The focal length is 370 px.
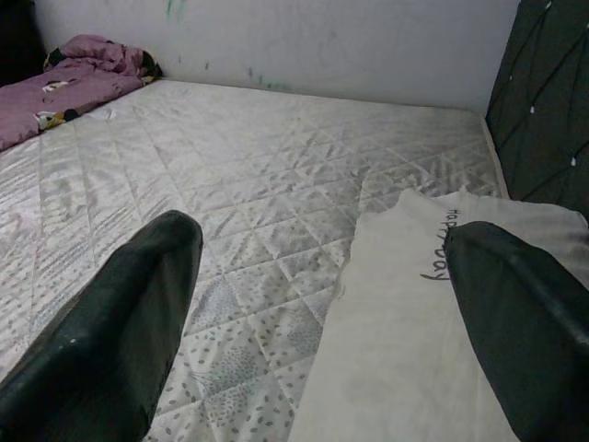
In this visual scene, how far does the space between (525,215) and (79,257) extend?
0.748 m

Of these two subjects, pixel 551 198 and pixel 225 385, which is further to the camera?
pixel 551 198

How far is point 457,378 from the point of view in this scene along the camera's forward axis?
32.8cm

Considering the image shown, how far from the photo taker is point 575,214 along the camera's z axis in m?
0.534

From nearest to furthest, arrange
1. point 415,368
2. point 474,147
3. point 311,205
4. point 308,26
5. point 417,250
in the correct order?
point 415,368 < point 417,250 < point 311,205 < point 474,147 < point 308,26

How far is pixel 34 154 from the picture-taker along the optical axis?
1047 mm

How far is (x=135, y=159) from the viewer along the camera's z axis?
101.0 centimetres

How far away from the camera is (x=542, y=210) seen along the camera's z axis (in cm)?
54.2

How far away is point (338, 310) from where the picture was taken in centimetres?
48.8

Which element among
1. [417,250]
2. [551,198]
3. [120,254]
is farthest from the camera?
[551,198]

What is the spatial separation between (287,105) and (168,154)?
1.620ft

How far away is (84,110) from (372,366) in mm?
1314

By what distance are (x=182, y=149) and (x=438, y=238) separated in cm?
78.7

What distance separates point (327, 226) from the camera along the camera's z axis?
0.777m

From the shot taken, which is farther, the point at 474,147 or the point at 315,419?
the point at 474,147

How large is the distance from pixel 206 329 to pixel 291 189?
1.364 feet

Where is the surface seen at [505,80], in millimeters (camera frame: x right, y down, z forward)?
(597, -389, 1070)

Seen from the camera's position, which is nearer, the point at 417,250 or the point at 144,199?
the point at 417,250

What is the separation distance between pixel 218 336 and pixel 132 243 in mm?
521

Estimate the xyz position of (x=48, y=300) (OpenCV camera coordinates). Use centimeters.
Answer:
(-40.7, 13.7, 61.6)

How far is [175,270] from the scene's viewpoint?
0.081 metres

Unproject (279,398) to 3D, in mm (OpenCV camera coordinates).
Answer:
(-22, 237, 492)

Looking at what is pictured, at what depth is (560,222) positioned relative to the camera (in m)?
0.513
